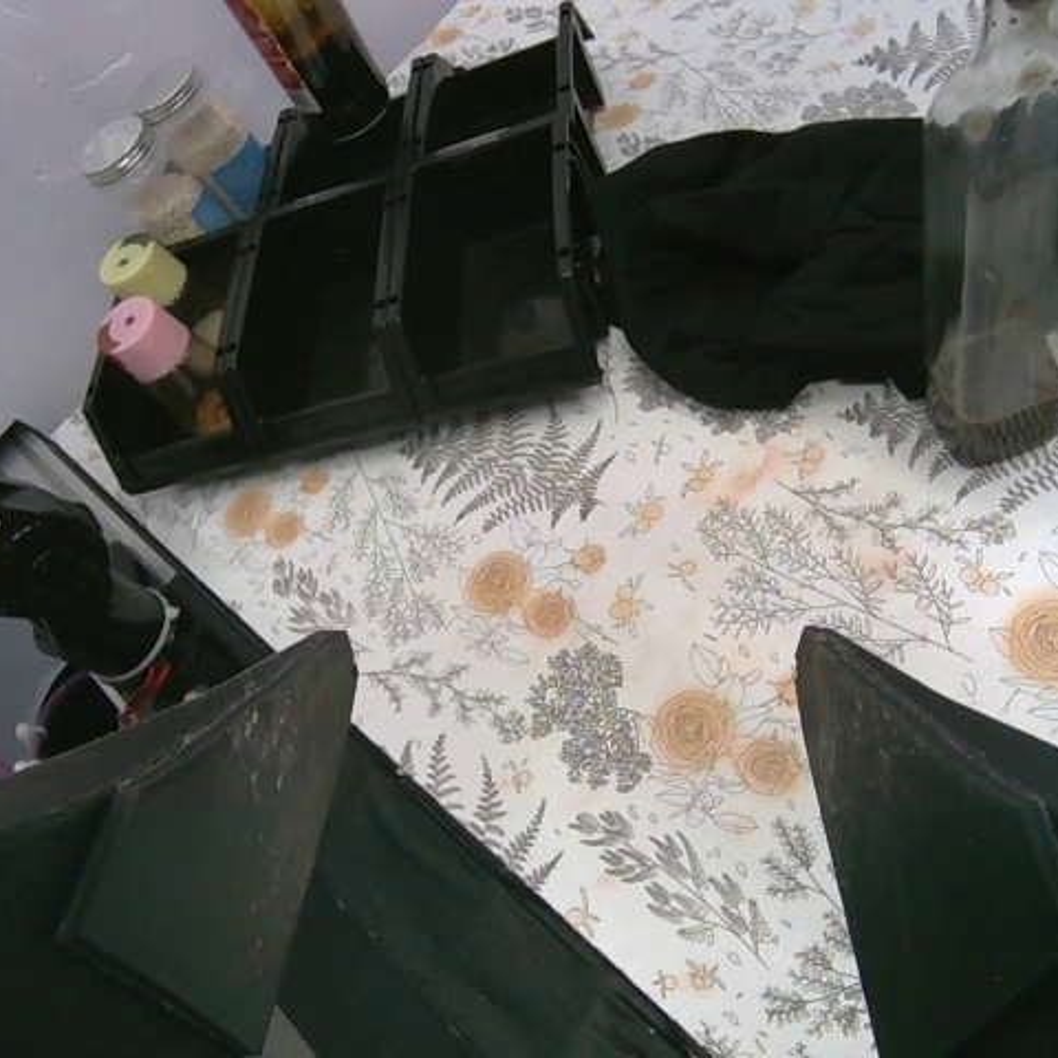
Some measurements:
Operator: To wedge a folded napkin into the gap between the yellow cap located at (135,265) and the bottle located at (1028,122), which side of the yellow cap located at (135,265) should it go against, from the camera's view: left or right?
Robot: right
Operator: A card covers exactly one half of the image, right or left. Which half must it be if the bottle located at (1028,122) is hidden?
Robot: right
